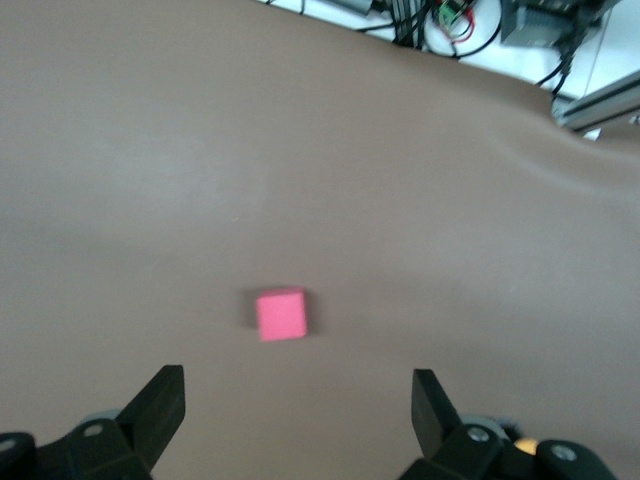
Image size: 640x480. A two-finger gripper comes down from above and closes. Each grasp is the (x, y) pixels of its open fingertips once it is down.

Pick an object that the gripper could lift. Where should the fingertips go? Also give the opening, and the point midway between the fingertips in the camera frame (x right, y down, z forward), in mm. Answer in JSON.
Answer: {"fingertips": [[254, 315], [312, 308]], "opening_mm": 84, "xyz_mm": [-57, 96, 553]}

